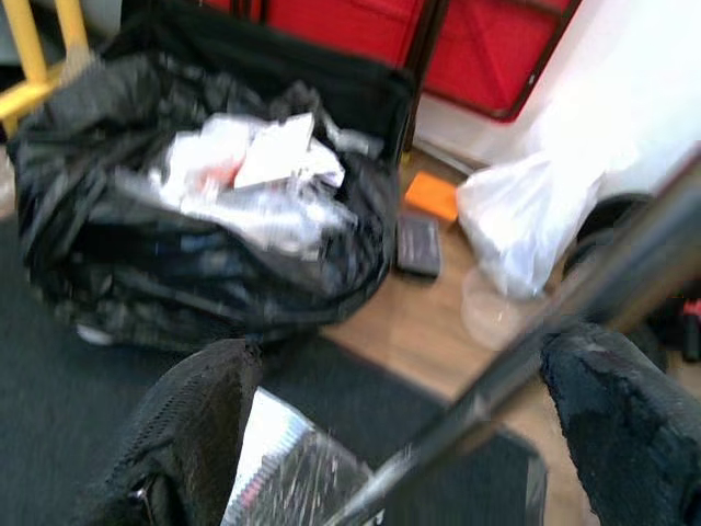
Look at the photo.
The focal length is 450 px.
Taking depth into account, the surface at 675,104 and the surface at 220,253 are 944mm apart.
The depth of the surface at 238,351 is 90mm.
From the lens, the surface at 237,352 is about 90mm away.
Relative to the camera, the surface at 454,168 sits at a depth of 1124mm.
